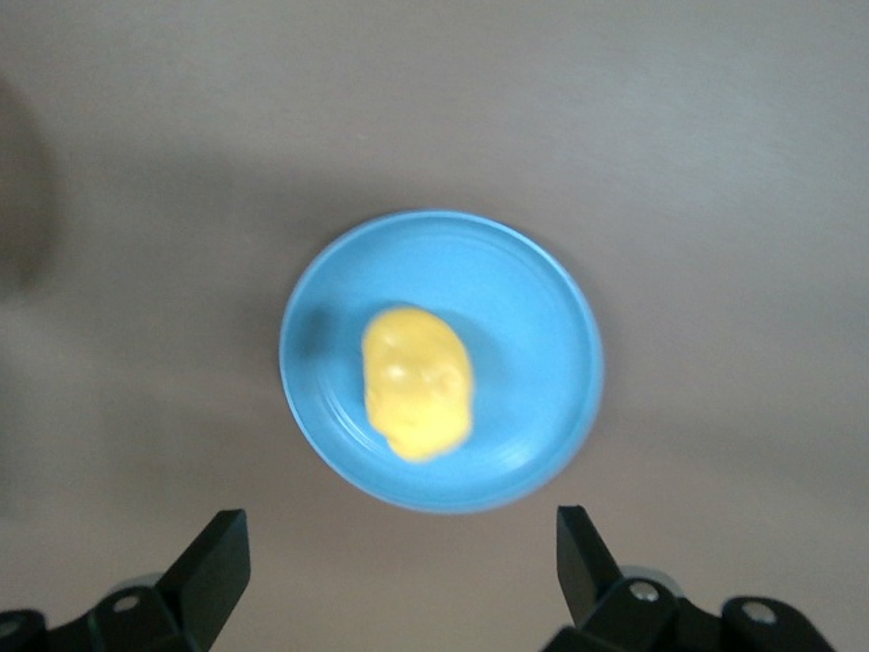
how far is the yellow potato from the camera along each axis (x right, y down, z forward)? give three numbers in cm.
(-1.1, 1.9, 29.2)
